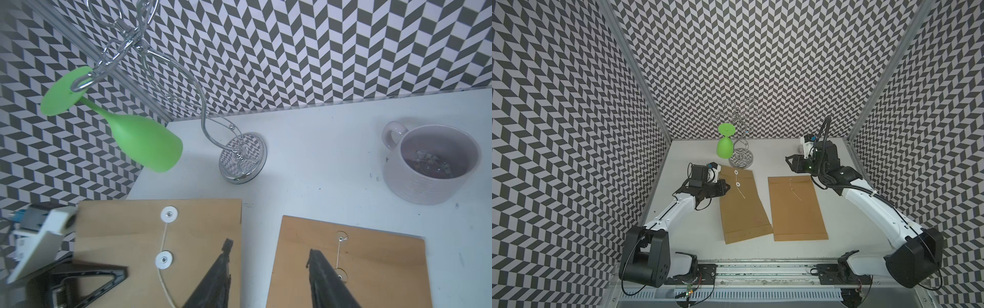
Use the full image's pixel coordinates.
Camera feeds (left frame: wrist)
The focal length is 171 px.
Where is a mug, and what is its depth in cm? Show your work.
Position in the image: (426, 183)
Endpoints: (426, 205), (433, 124)
Span in pixels = √((433 - 426)² + (205 - 124)²) = 81 px
True span ≈ 11.9 cm
Distance = focal length · true span / span in pixels = 171 · 11.9 / 81 = 25.1 cm
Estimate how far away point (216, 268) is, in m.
0.076
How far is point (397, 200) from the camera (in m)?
0.303
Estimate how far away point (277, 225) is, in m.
0.364
